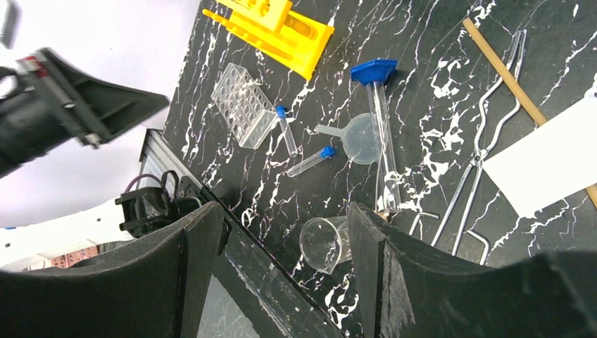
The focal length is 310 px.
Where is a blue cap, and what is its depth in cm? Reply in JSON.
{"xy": [376, 70], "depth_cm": 33.2}
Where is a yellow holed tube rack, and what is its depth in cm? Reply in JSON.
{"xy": [293, 45], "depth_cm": 45.3}
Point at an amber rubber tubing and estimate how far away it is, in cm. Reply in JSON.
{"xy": [479, 40], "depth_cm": 29.6}
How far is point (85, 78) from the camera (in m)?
0.30
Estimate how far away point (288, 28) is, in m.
0.45
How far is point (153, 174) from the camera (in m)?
0.78
